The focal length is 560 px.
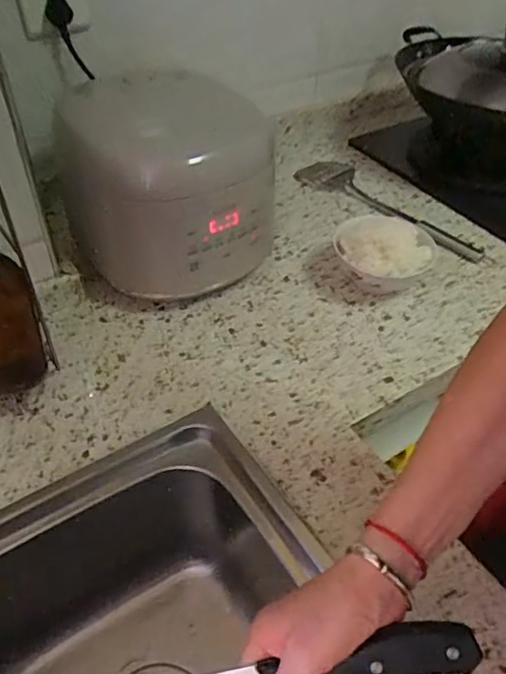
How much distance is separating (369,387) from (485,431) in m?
0.278

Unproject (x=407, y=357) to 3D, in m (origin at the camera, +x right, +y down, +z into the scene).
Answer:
(0.184, 0.025, 0.664)

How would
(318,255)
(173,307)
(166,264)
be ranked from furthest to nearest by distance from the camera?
(318,255) > (173,307) > (166,264)

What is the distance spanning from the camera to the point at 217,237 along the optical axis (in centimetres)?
65.0

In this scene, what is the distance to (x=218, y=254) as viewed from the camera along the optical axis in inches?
26.28

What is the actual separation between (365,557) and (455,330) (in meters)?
0.429

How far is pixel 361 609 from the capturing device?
31.7 cm

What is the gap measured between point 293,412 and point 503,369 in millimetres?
280

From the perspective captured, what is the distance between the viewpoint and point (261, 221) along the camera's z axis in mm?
683

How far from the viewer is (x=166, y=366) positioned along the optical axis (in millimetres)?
643

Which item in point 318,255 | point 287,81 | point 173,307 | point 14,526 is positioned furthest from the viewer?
point 287,81

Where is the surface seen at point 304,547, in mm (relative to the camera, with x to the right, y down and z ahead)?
(46, 188, 497)

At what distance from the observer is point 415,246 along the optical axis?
28.38 inches

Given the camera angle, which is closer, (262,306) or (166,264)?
(166,264)

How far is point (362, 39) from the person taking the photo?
114.5cm

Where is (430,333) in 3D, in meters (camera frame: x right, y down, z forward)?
(0.220, -0.004, 0.695)

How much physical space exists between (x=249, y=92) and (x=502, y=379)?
858 millimetres

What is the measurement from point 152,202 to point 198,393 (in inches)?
8.26

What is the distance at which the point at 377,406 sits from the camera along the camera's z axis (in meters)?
0.612

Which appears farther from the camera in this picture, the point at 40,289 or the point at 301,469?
the point at 40,289

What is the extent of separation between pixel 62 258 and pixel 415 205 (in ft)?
1.826

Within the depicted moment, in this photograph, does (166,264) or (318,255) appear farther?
(318,255)

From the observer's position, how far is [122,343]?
0.668m
